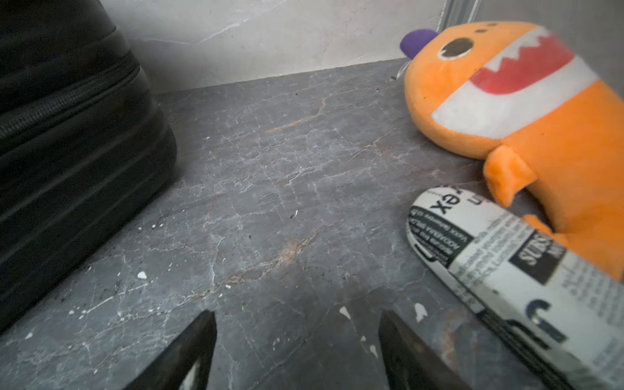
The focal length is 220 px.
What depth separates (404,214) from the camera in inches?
7.35

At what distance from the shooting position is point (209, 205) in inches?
8.50

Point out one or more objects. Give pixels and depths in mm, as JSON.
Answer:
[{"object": "orange plush shark", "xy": [506, 101], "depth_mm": 158}, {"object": "newspaper-print roll", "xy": [506, 270], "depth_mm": 114}]

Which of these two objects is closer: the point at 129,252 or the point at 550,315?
the point at 550,315

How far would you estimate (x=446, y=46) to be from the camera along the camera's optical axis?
187 millimetres

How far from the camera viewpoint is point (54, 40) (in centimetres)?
13.9

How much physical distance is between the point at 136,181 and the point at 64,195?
48mm

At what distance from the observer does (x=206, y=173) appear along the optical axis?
246 millimetres

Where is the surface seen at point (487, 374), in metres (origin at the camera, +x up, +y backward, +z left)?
(-0.090, -0.118, -0.100)

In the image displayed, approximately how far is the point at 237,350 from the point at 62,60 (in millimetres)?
209

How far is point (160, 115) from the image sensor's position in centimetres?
21.1

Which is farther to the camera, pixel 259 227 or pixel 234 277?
pixel 259 227

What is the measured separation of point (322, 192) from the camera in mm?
211

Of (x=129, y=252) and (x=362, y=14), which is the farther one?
(x=362, y=14)

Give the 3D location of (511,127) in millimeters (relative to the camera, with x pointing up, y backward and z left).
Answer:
(46, -161, -153)

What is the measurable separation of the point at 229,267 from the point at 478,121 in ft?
0.732

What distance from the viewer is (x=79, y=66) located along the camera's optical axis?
15.0cm

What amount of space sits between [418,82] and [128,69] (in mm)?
248
